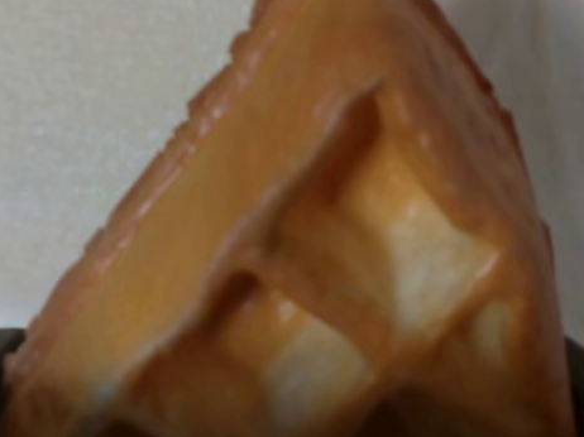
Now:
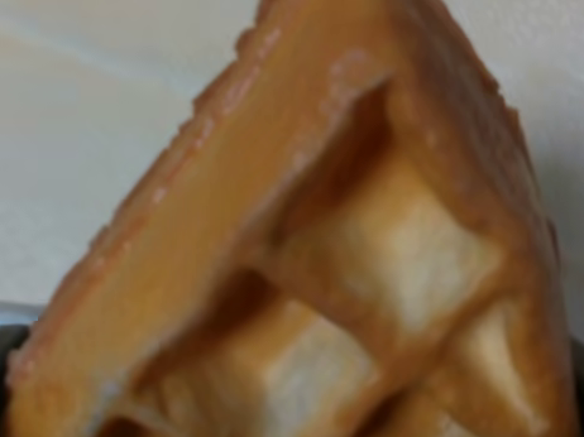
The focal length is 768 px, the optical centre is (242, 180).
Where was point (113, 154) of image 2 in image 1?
out of view
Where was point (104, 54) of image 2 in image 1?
out of view
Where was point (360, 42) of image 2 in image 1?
moved
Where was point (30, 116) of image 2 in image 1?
out of view
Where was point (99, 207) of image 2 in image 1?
out of view
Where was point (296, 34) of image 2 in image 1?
moved
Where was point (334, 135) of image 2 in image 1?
moved
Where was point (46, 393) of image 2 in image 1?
moved
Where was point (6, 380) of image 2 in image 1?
on the gripper
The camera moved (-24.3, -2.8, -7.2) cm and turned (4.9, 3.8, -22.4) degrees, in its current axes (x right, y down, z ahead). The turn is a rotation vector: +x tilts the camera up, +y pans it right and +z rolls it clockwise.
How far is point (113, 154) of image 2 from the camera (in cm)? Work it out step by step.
Same point in image 1: out of view, so can't triangulate
Estimated depth ~ 23.1 cm
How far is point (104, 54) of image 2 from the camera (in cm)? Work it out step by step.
Same point in image 1: out of view, so can't triangulate
Estimated depth ~ 22.4 cm
